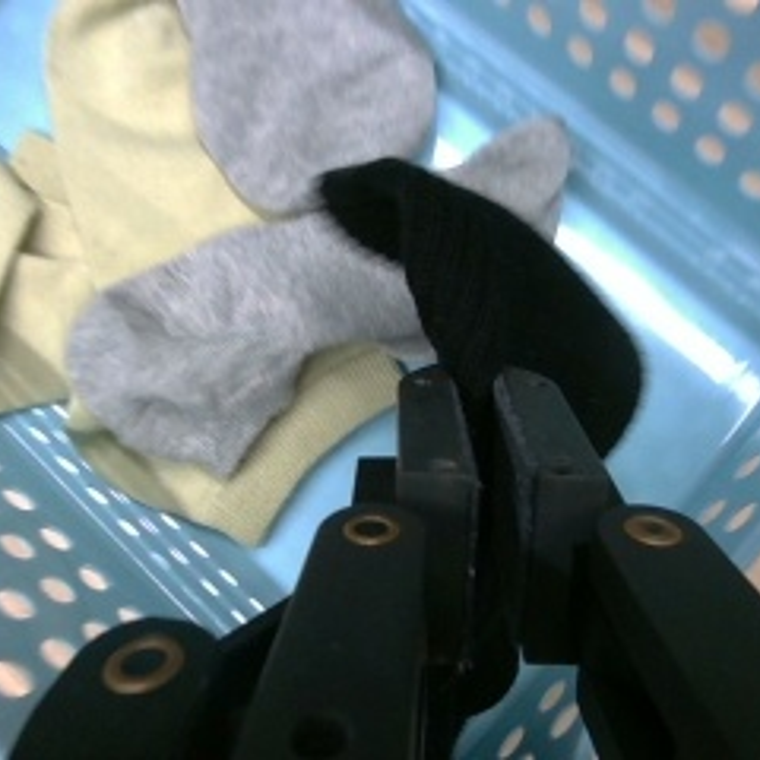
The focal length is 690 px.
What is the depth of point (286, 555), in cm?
19.5
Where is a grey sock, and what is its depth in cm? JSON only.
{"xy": [315, 68], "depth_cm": 20.6}
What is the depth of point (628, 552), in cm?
6.7
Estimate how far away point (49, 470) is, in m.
0.202
